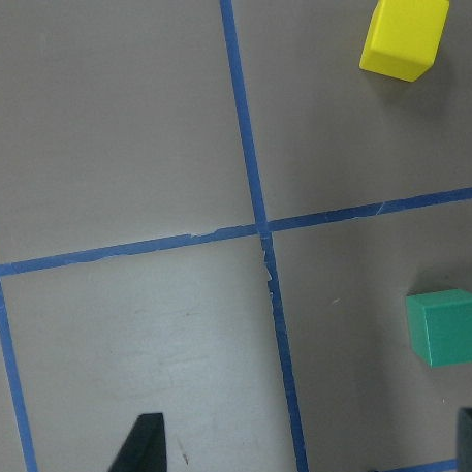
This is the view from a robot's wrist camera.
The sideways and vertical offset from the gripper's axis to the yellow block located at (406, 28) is 8.6 centimeters right and 19.8 centimeters up.
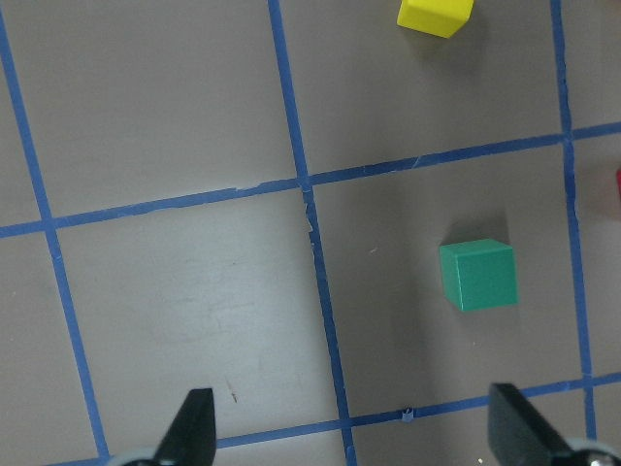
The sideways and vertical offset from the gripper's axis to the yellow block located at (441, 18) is 8.6 centimeters right and 20.4 centimeters up.
